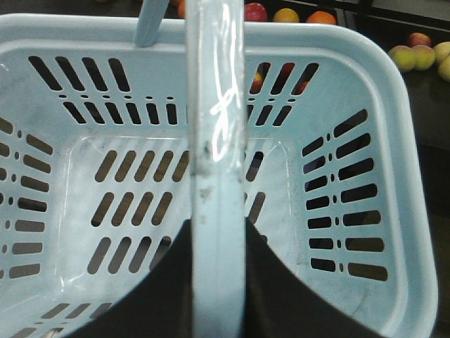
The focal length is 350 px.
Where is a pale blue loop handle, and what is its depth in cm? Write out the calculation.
Position in the image: (217, 105)
Edge pixels: (190, 169), (243, 168)
Size in the image = sqrt((243 - 190)^2 + (169 - 168)^2) = 53 px
Actual size ≈ 1.3 cm
Distance from the camera = focal length * actual size / size in the image = 350 * 1.3 / 53 = 8.6 cm
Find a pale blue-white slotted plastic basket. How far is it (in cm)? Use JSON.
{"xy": [309, 35], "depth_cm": 21.5}
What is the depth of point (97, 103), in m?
0.29
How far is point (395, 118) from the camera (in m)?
0.21
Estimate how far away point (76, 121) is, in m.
0.32
